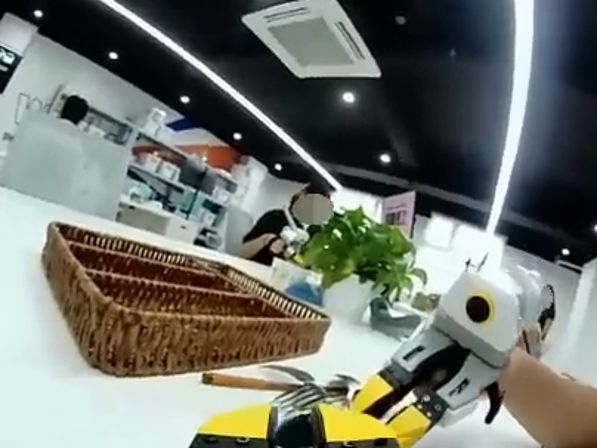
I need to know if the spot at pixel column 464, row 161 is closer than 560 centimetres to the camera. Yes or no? yes
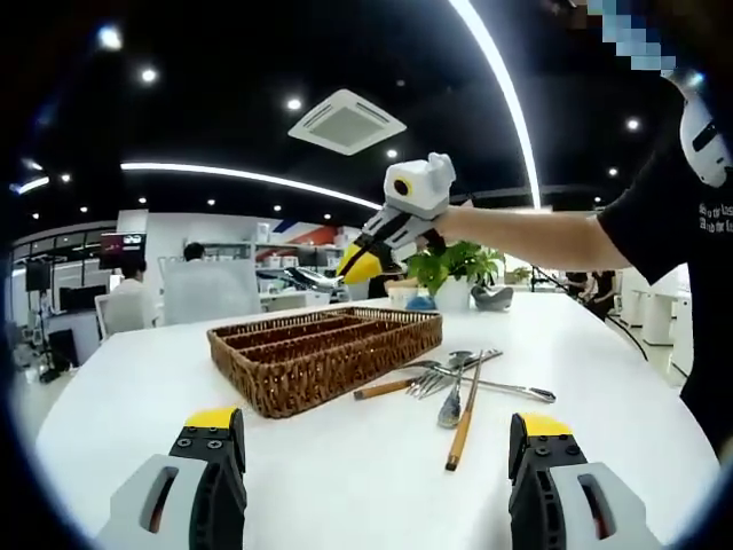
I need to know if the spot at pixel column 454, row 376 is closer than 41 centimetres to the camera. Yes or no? yes
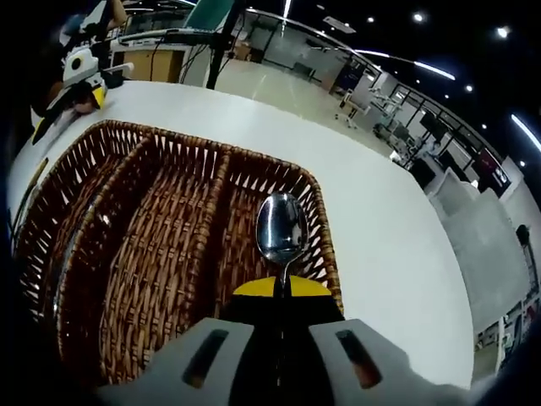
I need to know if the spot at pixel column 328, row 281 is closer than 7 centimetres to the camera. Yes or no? no
